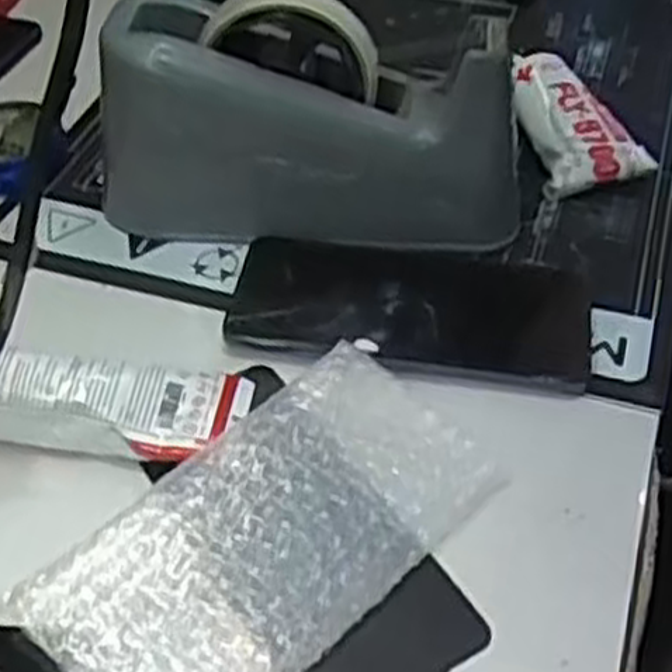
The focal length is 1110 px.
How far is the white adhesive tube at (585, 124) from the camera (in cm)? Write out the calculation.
Endpoints: (545, 52), (600, 185)
Physical size ≈ 7.8 cm
Size in the image = √((600 - 545)² + (185 - 52)²) = 144 px
Depth = focal length × physical size / size in the image = 1110 × 7.8 / 144 = 60.1 cm
